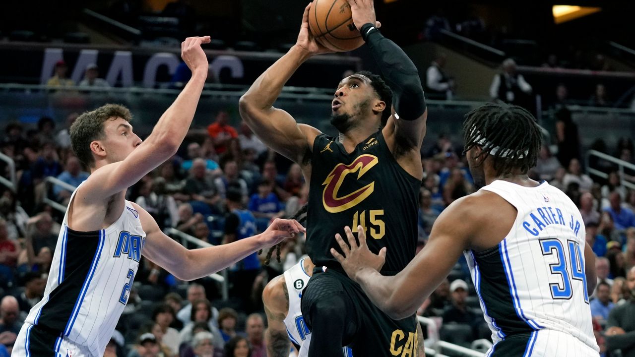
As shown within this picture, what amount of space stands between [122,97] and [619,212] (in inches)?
366

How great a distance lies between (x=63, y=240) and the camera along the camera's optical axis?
457cm

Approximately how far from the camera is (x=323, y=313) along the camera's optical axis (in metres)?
4.55

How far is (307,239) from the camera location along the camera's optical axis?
510 centimetres

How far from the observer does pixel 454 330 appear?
430 inches

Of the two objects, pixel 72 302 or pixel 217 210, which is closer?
pixel 72 302

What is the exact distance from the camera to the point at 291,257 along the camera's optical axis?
1147 centimetres

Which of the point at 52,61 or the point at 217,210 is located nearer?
the point at 217,210

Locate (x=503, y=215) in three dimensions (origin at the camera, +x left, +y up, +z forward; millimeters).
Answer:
(-787, -157, 3676)

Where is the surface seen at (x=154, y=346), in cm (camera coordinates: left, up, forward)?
(172, -177, 911)

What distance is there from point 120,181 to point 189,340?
559 centimetres

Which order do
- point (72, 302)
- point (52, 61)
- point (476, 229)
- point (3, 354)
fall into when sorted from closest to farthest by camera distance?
1. point (476, 229)
2. point (72, 302)
3. point (3, 354)
4. point (52, 61)

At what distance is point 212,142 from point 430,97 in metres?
6.38

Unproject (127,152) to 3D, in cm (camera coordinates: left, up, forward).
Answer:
(107, 15, 488)

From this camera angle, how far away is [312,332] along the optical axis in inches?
182

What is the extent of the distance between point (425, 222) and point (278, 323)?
7.44 m

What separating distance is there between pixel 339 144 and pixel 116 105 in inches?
51.7

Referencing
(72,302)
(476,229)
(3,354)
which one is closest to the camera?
(476,229)

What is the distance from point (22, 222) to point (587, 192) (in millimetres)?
8997

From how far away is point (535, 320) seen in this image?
3.64 m

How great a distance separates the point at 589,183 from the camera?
16.1 metres

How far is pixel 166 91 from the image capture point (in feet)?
53.3

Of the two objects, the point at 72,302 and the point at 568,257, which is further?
the point at 72,302
